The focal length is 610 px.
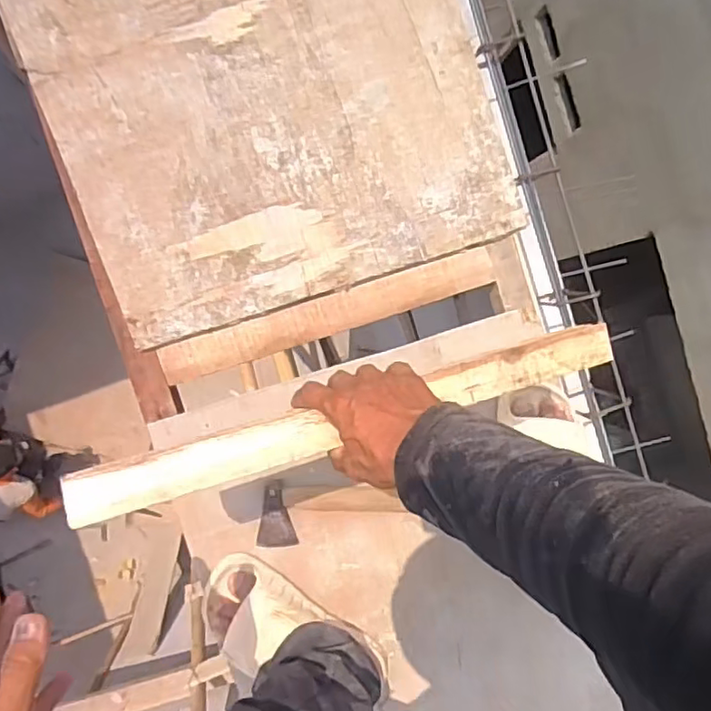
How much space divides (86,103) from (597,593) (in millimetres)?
832

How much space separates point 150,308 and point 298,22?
0.450m

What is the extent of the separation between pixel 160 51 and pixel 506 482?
761 mm

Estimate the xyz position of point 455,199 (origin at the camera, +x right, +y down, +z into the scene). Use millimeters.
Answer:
(147, -228, 892)

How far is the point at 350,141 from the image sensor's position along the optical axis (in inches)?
34.35

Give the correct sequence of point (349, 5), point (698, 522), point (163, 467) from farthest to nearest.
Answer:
point (349, 5) > point (163, 467) > point (698, 522)

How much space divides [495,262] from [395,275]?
0.158 m

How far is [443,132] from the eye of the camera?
889 mm

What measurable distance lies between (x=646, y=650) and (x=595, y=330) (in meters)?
0.383

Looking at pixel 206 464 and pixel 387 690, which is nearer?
pixel 206 464

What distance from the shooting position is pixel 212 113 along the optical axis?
841 millimetres

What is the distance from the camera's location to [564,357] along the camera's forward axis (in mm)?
586

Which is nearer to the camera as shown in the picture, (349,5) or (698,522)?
(698,522)

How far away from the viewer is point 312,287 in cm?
87.1

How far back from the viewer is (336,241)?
87.1 cm

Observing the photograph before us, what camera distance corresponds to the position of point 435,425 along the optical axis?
0.416 meters

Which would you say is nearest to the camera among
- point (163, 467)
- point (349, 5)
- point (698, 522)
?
point (698, 522)

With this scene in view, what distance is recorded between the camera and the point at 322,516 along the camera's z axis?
0.894m

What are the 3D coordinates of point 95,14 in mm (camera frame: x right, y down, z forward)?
(-344, -452, 806)

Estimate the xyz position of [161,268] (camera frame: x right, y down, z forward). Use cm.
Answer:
(-26.7, -11.9, 83.9)

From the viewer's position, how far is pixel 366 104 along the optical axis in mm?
874

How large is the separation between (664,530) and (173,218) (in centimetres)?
74.2

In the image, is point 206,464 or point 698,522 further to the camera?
point 206,464
